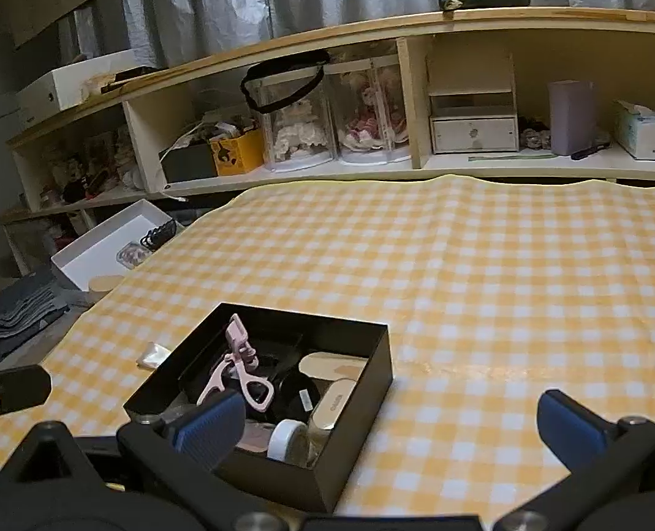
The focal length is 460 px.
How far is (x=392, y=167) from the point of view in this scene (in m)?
0.86

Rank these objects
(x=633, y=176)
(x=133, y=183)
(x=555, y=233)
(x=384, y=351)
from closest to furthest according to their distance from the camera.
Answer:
(x=384, y=351) → (x=555, y=233) → (x=633, y=176) → (x=133, y=183)

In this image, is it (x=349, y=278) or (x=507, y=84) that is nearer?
(x=349, y=278)

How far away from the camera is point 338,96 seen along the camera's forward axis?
3.077ft

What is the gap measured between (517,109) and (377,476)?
2.692 ft

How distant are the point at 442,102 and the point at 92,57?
1.31 m

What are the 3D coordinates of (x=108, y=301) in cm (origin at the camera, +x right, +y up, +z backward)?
(-35.7, -5.4, -67.5)

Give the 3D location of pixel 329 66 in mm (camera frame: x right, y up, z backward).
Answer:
(-7, 414, -888)

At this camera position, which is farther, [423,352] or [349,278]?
[349,278]

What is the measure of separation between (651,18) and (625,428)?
763mm

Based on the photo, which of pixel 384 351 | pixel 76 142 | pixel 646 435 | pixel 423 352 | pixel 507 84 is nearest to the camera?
pixel 646 435

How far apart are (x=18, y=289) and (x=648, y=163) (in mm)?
1846

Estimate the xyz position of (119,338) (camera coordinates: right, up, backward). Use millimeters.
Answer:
(-297, -99, -592)

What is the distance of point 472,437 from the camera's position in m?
0.36

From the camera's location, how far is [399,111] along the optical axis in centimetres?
86.3

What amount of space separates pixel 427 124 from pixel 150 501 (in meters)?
0.88

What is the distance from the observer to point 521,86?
0.86m

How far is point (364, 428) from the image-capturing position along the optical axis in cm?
38.2

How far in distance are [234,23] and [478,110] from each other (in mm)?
736

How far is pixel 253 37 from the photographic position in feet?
3.79

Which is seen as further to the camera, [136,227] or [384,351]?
[136,227]

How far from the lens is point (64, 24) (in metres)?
1.37

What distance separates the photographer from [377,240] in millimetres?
678
